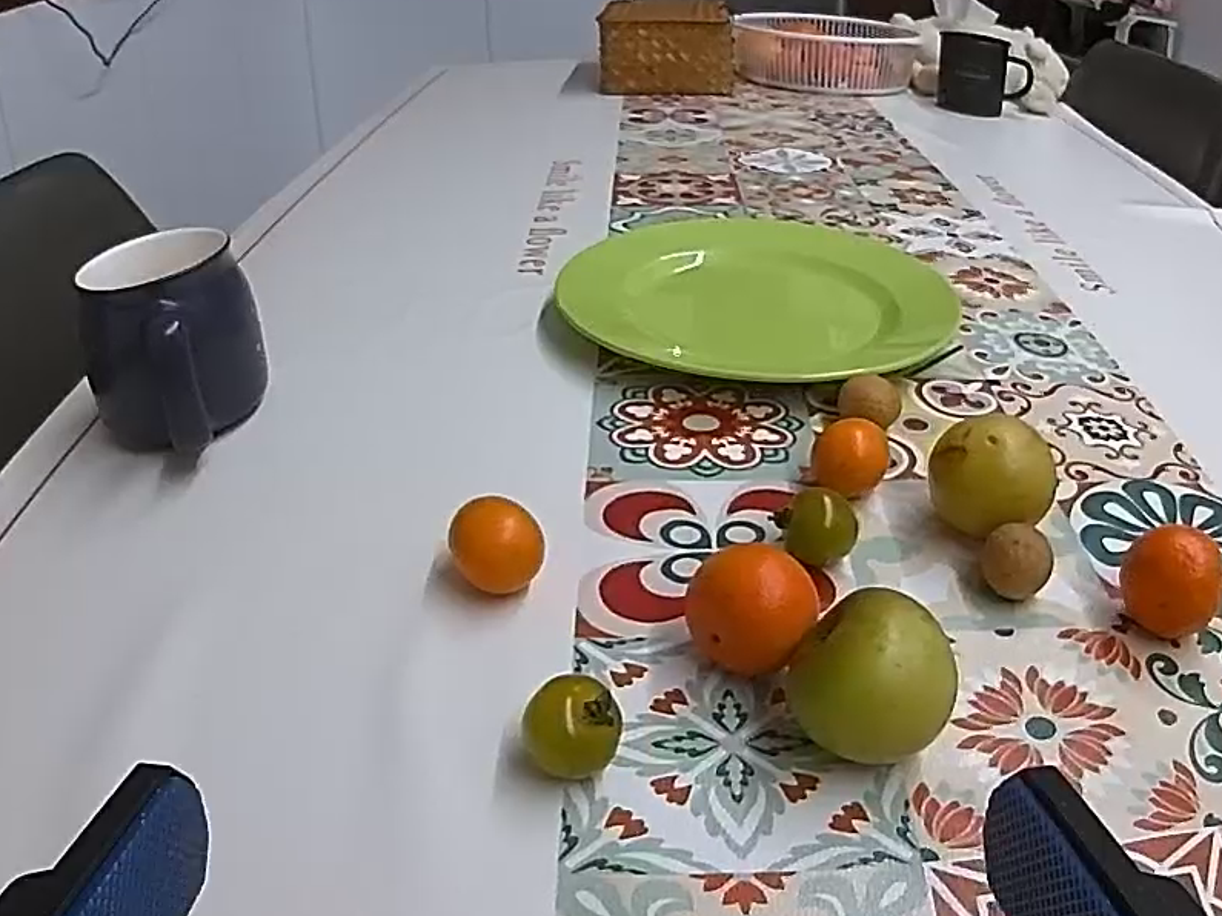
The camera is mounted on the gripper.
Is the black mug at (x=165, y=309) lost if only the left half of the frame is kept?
no

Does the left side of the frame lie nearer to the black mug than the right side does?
yes

